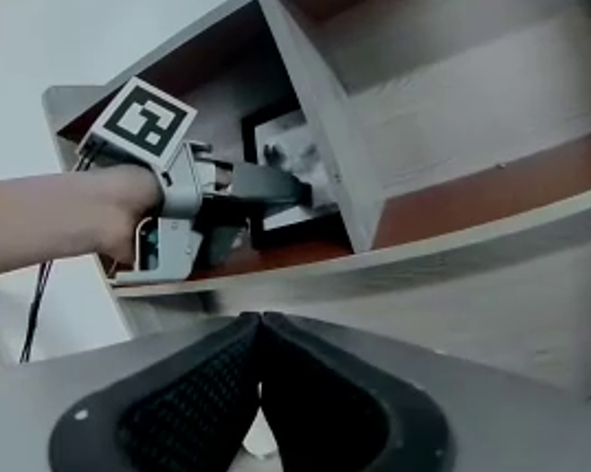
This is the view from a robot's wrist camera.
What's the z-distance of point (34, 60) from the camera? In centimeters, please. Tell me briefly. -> The camera sees point (34, 60) at a depth of 47.0 cm.
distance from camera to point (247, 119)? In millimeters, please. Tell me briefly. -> The depth of point (247, 119) is 359 mm.
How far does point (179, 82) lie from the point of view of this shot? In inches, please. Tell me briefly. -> Point (179, 82) sits 13.1 in from the camera.
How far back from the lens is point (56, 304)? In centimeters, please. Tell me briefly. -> Looking through the camera, point (56, 304) is about 72.5 cm away.
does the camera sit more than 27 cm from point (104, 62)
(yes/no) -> yes
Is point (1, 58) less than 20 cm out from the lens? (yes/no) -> no
